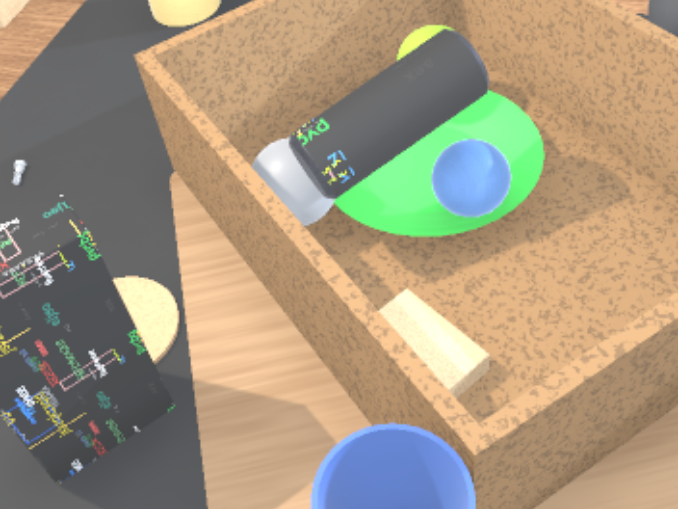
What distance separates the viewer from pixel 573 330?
22.03 inches

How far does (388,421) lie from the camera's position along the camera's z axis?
49.1cm

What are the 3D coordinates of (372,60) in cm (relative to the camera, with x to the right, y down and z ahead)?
(3.0, -17.5, 74.5)

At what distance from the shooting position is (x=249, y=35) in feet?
2.14

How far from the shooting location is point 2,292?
0.41 m

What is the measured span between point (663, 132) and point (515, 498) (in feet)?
0.97

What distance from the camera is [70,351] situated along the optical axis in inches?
18.24

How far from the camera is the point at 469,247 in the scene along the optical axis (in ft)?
2.02

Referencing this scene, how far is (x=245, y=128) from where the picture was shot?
0.71 meters

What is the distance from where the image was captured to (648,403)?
484 mm

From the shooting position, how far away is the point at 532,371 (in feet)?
1.78

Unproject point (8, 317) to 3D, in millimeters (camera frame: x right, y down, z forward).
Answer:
(-170, 32, 421)

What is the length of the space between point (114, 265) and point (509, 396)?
0.32 meters

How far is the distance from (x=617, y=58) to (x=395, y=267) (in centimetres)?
21.9

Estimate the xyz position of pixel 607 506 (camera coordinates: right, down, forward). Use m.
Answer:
(0.154, 0.144, 0.485)
